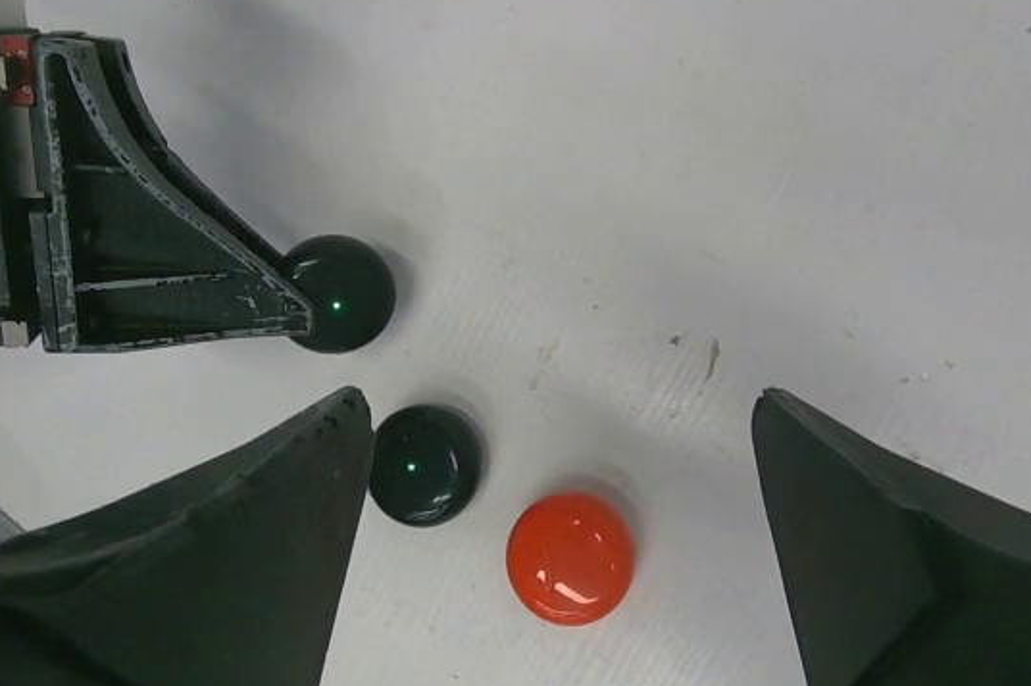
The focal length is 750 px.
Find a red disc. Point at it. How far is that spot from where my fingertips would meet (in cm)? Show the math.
Where the fingertips would meet: pixel (563, 405), depth ≈ 14.9 cm
Red disc: pixel (570, 546), depth ≈ 27.7 cm
Ahead = object depth − fingertip depth = 27.7 − 14.9 = 12.8 cm
Right of the fingertips ≈ 0.1 cm
Down from the fingertips ≈ 6.8 cm
Straight-line distance = √(ahead² + right² + down²) = √(12.8² + 0.1² + 6.8²) = 14.5 cm
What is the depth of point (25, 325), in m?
0.232
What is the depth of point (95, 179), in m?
0.233
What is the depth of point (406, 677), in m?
0.306
